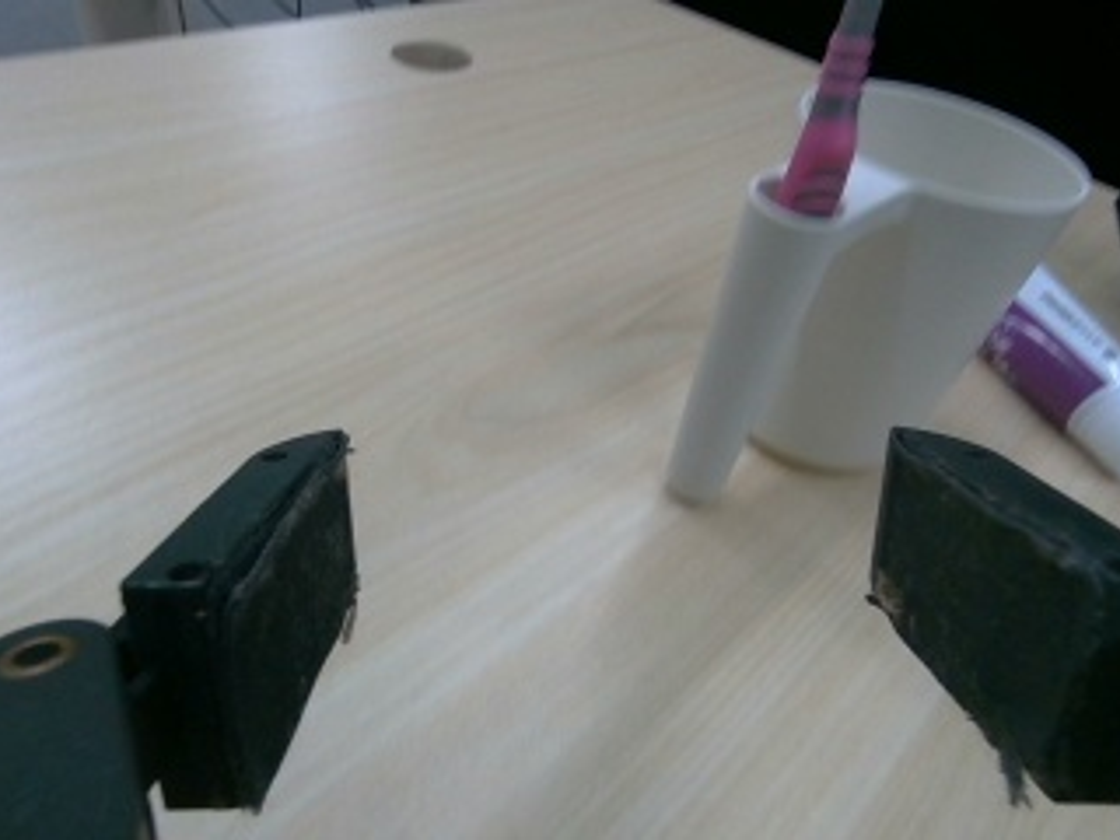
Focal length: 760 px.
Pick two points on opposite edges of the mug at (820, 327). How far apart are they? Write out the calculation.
Real span ~ 14.8 cm
Opposite edges: (699, 497), (979, 104)
Span in the image = sqrt((979 - 699)**2 + (497 - 104)**2) = 483 px
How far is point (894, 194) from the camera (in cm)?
17.1
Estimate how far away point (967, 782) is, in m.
0.178
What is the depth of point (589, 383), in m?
0.261
